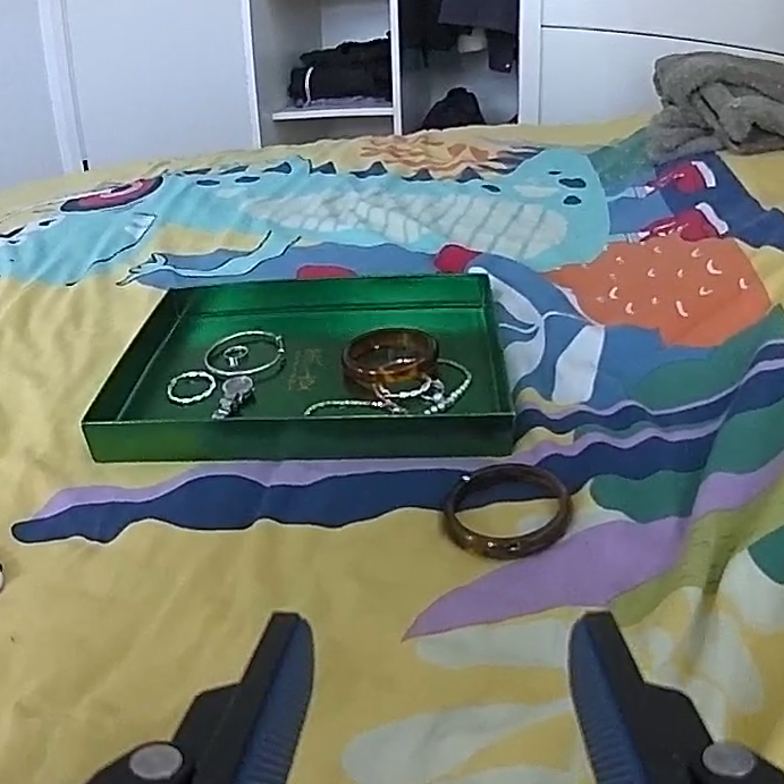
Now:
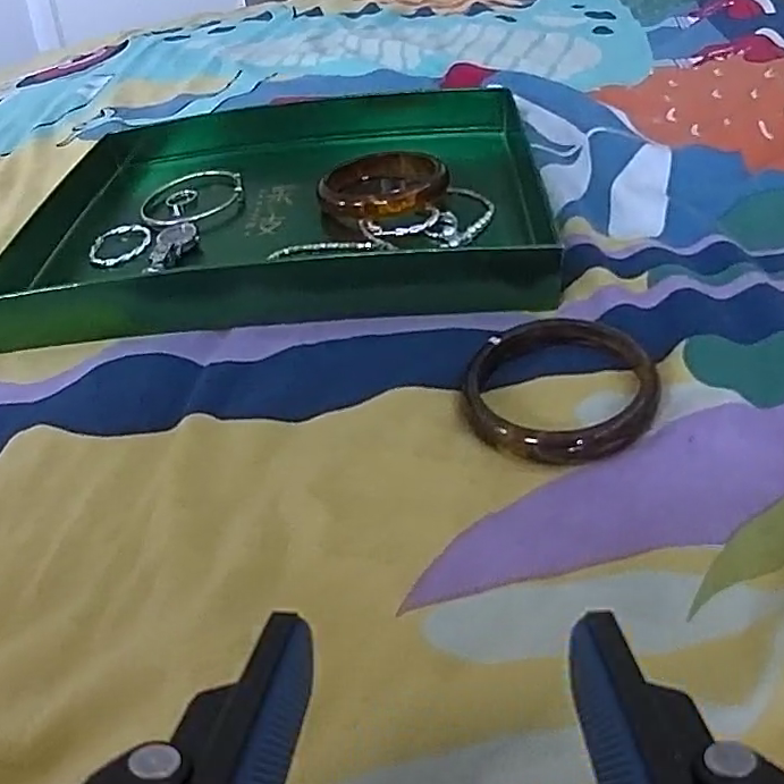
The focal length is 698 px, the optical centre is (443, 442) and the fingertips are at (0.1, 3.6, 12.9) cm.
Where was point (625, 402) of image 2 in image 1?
[548, 519]
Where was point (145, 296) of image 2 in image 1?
[217, 432]
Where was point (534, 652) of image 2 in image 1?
[481, 662]
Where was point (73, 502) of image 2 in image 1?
[178, 574]
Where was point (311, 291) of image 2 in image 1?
[339, 437]
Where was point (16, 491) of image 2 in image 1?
[133, 564]
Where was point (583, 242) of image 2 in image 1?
[531, 407]
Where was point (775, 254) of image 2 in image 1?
[669, 413]
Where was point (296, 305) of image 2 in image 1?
[329, 447]
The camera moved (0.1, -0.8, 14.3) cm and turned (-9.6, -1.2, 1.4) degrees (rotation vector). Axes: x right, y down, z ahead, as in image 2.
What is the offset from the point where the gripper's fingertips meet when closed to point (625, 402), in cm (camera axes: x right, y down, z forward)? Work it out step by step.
In image 1: (548, 519)
Lens distortion: small
Without the rotation = (548, 519) rotated by (9.6, 1.2, -1.4) degrees = (563, 399)
Shift in x = 563 - 625 = -62 px
Pixels from centre = 563 - 443 = 120 px
Depth = (focal length * move right - pixels from centre * move ahead) / shift = (698 * 0.1 - 120 * 14.3) / (-62) = (69.8 - 1716) / (-62) = -1646.2 / (-62) = 26.6 cm
Right of the camera ~ 7.1 cm
Down from the camera ~ -1.6 cm
From the fingertips = (right, down, depth) - fingertips = (7.1, -1.6, 26.6) - (0.1, 3.6, 12.9) = (7.0, -5.2, 13.7) cm
Between the fingers? no
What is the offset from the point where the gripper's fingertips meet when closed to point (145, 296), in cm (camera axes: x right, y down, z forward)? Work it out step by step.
In image 1: (217, 432)
Lens distortion: too large to triangulate
Estimated depth ~ 29.7 cm
Right of the camera ~ -13.8 cm
Down from the camera ~ -6.7 cm
From the fingertips = (right, down, depth) - fingertips = (-13.8, -6.7, 29.7) - (0.1, 3.6, 12.9) = (-13.9, -10.3, 16.8) cm
Between the fingers? no
